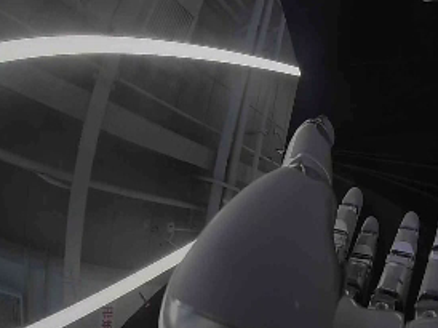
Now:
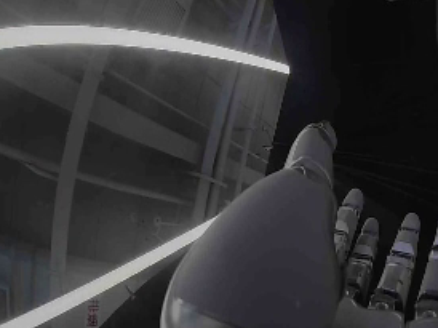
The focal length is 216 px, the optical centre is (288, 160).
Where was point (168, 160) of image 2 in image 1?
[180, 166]
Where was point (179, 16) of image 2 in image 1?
[188, 23]
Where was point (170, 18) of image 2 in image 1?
[178, 25]
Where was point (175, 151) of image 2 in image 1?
[187, 157]
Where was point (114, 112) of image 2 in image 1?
[125, 120]
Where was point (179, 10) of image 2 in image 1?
[188, 17]
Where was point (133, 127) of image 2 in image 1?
[145, 134]
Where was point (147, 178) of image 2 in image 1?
[160, 185]
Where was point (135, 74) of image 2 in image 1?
[145, 82]
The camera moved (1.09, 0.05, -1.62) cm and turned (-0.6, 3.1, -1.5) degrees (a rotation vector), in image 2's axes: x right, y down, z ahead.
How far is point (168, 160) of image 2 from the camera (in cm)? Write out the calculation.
Match in image 1: (180, 166)
Lens distortion: too large to triangulate
Depth ≈ 224.2 cm
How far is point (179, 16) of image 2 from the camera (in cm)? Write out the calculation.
Match in image 1: (188, 23)
Lens distortion: too large to triangulate
Depth ≈ 214.4 cm
